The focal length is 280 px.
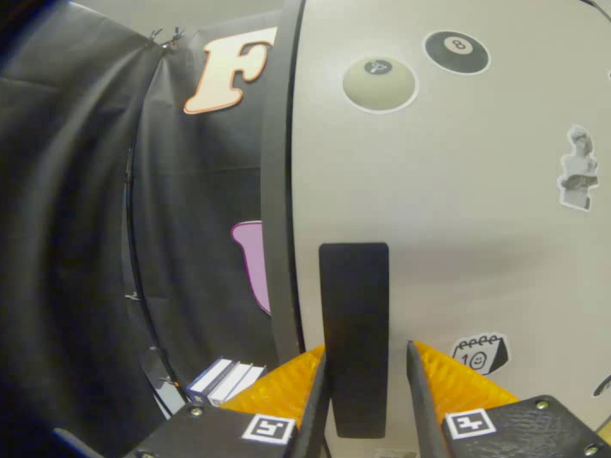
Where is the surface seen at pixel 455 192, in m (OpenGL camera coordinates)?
(0.079, 0.024, -0.134)

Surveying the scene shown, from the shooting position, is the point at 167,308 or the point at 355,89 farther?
the point at 167,308

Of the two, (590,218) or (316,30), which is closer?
(590,218)

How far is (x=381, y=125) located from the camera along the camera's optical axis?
0.14 metres

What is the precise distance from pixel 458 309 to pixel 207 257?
0.71 metres

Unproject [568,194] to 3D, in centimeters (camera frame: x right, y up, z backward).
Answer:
(15.9, 2.7, -11.5)

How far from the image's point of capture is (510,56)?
11.9cm

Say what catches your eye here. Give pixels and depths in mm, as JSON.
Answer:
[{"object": "black upright handle", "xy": [353, 293], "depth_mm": 131}, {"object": "white cabinet door", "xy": [501, 258], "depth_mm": 130}]

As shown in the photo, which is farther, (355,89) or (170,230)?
(170,230)

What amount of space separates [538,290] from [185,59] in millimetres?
1135

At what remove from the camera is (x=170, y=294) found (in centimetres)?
77.8

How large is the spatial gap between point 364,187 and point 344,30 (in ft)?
0.44

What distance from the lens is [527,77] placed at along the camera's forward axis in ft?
0.39

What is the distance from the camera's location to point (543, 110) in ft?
0.38

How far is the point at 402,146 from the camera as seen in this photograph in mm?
140

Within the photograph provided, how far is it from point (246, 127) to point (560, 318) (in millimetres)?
772

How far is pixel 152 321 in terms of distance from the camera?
792 mm

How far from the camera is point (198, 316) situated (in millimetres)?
760
